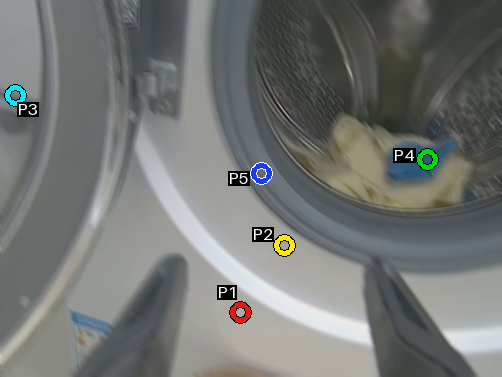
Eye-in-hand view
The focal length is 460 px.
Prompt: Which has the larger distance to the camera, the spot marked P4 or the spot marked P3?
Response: spot marked P4

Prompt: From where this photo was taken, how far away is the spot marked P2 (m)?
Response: 0.426

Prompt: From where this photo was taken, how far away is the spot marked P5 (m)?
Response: 0.400

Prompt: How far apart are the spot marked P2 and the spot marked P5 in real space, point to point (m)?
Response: 0.075

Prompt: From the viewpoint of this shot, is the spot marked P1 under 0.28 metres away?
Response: No

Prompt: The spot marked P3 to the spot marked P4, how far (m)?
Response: 0.408

